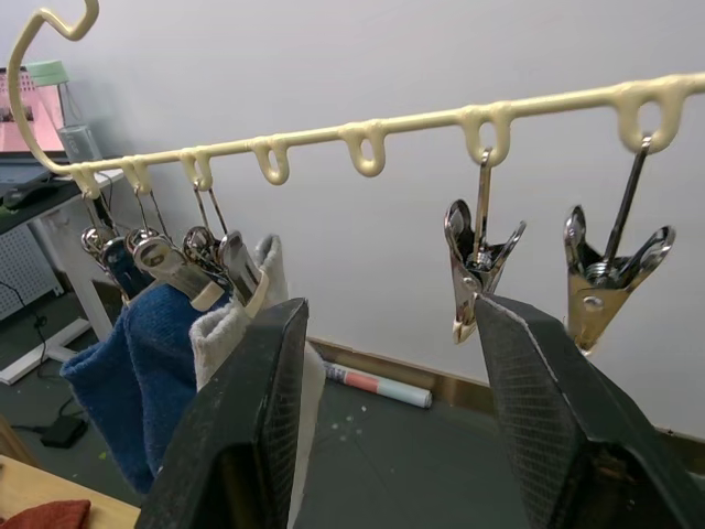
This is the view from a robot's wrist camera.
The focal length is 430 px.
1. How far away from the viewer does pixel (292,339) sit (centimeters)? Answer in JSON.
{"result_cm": 8.3}
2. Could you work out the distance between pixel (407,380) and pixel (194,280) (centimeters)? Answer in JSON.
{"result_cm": 105.6}
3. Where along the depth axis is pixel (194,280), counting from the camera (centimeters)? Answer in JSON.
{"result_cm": 19.2}
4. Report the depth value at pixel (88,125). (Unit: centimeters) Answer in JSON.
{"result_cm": 114.5}
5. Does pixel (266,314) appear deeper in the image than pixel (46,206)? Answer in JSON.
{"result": false}
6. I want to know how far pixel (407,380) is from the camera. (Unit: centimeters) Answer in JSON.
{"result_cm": 117.5}
